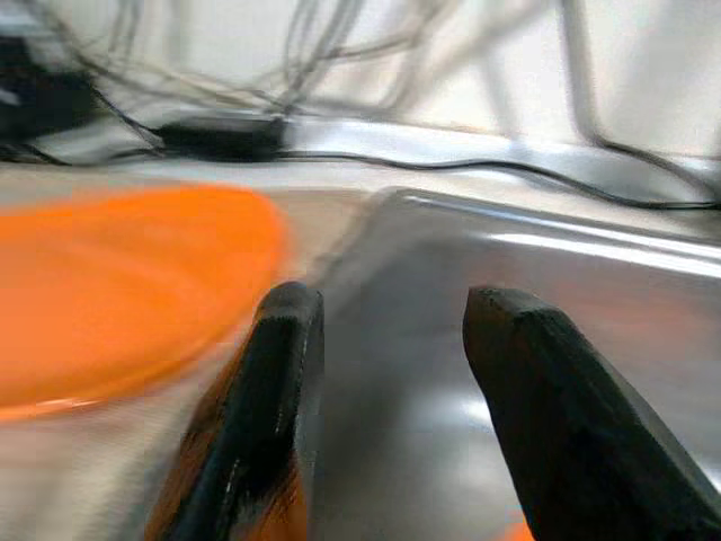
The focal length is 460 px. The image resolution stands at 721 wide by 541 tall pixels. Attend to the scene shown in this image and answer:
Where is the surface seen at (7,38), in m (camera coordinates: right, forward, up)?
(-0.366, 0.470, 0.234)

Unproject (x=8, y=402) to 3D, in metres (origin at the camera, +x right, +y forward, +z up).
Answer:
(-0.125, 0.161, -0.050)

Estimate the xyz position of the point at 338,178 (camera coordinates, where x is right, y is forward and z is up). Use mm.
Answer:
(-18, 398, 75)

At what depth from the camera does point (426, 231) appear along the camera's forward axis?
0.318 meters

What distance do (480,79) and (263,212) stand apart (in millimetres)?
225

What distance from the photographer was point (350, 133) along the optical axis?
44.3 centimetres

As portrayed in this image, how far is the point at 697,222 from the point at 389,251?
22.7 centimetres

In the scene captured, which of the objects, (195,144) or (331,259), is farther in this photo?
(195,144)

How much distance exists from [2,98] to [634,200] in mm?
615

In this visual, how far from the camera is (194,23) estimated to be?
0.468 m

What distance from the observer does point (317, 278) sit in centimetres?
24.3

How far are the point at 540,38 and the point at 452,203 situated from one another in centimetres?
14.7

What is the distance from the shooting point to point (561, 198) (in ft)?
1.172

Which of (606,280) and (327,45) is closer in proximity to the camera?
(606,280)

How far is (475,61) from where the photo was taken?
14.84 inches

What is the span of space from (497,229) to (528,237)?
22mm

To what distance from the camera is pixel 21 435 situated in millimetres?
154

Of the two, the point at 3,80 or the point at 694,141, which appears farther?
the point at 3,80

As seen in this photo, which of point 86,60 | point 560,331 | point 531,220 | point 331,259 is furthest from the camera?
point 86,60

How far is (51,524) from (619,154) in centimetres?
40.9

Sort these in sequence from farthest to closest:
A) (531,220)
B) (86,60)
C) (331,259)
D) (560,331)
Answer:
(86,60) → (531,220) → (331,259) → (560,331)

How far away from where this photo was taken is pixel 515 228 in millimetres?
319

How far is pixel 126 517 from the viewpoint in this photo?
13.0 cm
